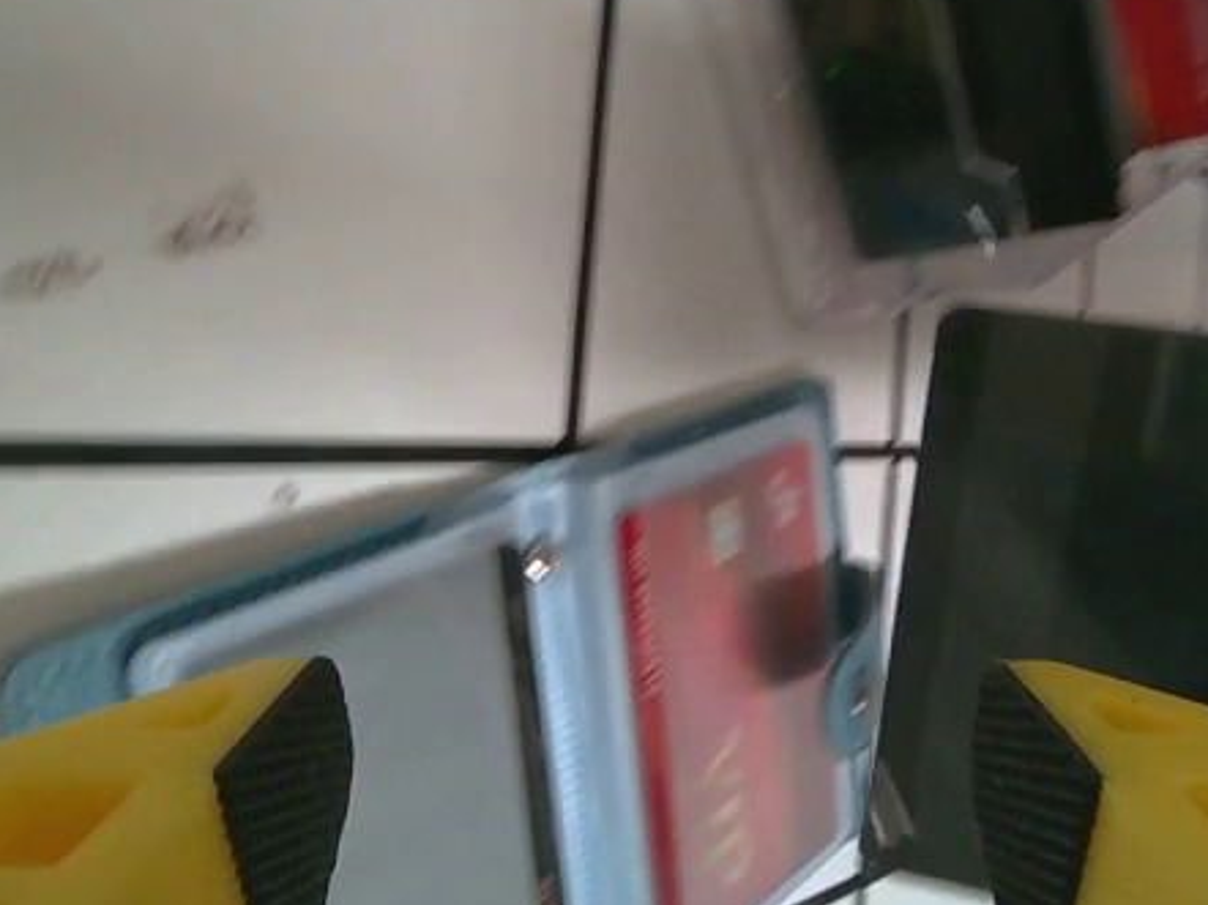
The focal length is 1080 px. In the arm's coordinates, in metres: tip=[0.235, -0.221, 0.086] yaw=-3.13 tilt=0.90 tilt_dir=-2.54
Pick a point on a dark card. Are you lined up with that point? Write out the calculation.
Dark card: at (1157, 559)
Spot straight below the gripper: (284, 576)
Error right in the picture ≈ 0.065 m
Error up in the picture ≈ 0.005 m
Picture right, in the arm's axes = (cos(yaw), sin(yaw)) = (cos(-3.13), sin(-3.13)) = (-1.000, -0.012)
Picture up, in the arm's axes = (-sin(yaw), cos(yaw)) = (0.012, -1.000)
Move = error right · picture right + error up · picture up = 0.065 · (-1.000, -0.012) + 0.005 · (0.012, -1.000) = (-0.065, -0.006) m
Target = tip + move = (0.235, -0.221) + (-0.065, -0.006) = (0.170, -0.227) m
Distance to move = √((-0.065)² + (-0.006)²) = 0.065 m
Lined up (within 0.02 m)? 0.065 ≥ 0.02, so no
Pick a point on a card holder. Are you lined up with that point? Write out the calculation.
Card holder: at (419, 679)
Spot straight below the gripper: (284, 576)
Error right in the picture ≈ 0.021 m
Error up in the picture ≈ -0.018 m
Picture right, in the arm's axes = (cos(yaw), sin(yaw)) = (cos(-3.13), sin(-3.13)) = (-1.000, -0.012)
Picture up, in the arm's axes = (-sin(yaw), cos(yaw)) = (0.012, -1.000)
Move = error right · picture right + error up · picture up = 0.021 · (-1.000, -0.012) + (-0.018) · (0.012, -1.000) = (-0.021, 0.018) m
Target = tip + move = (0.235, -0.221) + (-0.021, 0.018) = (0.214, -0.203) m
Distance to move = √((-0.021)² + 0.018²) = 0.028 m
Lined up (within 0.02 m)? 0.028 ≥ 0.02, so no
